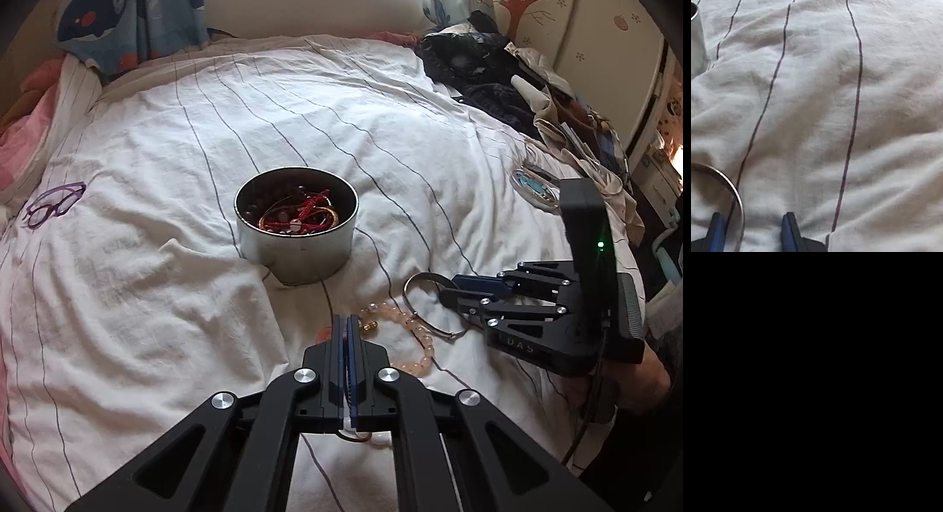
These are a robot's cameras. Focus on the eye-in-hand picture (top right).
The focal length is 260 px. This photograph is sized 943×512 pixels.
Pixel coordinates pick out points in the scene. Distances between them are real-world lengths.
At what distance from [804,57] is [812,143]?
0.06 m

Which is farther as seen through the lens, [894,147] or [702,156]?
[894,147]

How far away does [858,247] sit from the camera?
4.13 inches

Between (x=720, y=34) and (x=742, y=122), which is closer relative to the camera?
(x=742, y=122)

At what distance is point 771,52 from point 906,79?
0.306 feet

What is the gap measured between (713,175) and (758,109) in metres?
0.04

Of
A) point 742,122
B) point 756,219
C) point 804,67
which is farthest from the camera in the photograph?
point 804,67

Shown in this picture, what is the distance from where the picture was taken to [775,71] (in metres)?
0.16

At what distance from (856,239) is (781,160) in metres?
0.05

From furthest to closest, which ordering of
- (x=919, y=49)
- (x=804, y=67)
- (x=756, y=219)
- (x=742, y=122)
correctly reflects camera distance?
(x=919, y=49), (x=804, y=67), (x=742, y=122), (x=756, y=219)

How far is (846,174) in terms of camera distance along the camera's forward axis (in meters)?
0.13

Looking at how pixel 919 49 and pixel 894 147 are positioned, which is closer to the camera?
pixel 894 147

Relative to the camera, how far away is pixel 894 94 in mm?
153

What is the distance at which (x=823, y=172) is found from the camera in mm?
132

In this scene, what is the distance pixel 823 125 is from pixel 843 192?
0.04m

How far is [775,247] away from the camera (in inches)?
4.02

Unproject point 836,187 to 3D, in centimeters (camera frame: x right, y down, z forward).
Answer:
(1.0, 3.0, 12.7)

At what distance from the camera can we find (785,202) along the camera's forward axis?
119 mm

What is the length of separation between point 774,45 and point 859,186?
0.12m

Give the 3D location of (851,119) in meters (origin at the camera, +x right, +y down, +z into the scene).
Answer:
(0.020, -0.004, 0.145)

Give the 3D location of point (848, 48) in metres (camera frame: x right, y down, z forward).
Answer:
(0.023, -0.053, 0.170)

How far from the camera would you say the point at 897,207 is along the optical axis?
118 mm

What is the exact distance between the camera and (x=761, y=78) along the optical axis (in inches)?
5.98
